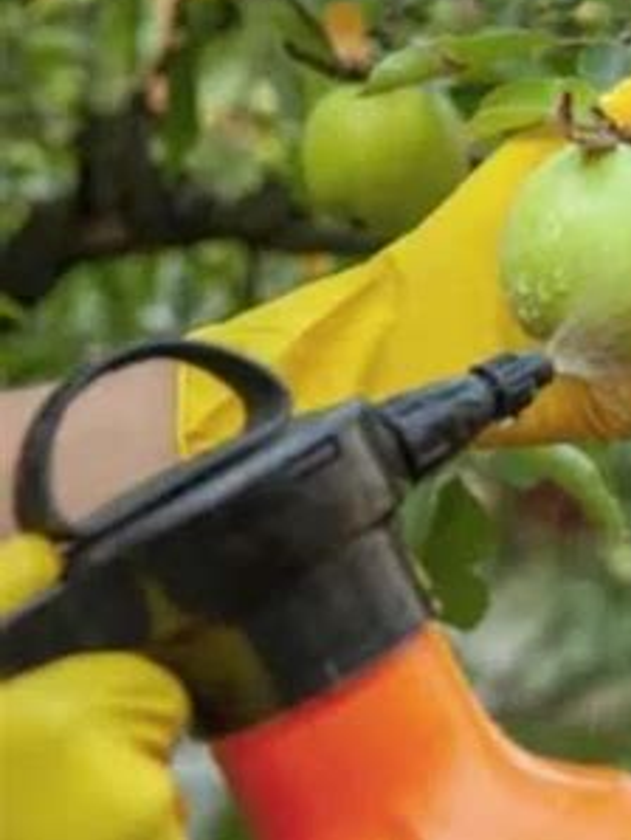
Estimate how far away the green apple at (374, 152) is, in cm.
194.1
